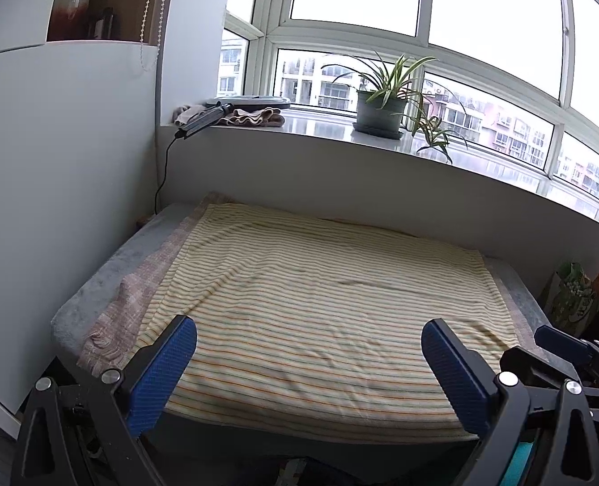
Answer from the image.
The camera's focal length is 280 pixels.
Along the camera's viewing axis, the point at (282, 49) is 1043 millimetres out.
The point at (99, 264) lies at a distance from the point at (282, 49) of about 1150 millimetres.
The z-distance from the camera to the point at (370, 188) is 535 millimetres.
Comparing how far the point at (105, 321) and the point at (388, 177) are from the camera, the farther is the point at (388, 177).
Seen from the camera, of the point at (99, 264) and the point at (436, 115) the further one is the point at (436, 115).
